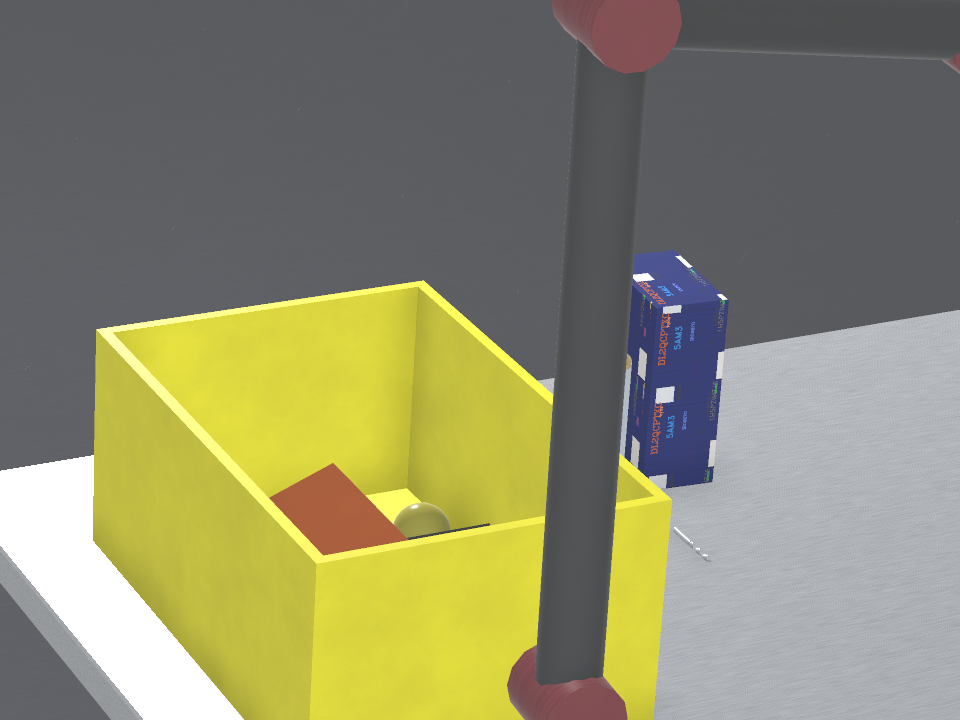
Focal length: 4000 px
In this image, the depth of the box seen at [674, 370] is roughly 3.01 m.
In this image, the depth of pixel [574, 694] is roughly 2.42 m.
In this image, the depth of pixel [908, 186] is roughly 5.71 m.
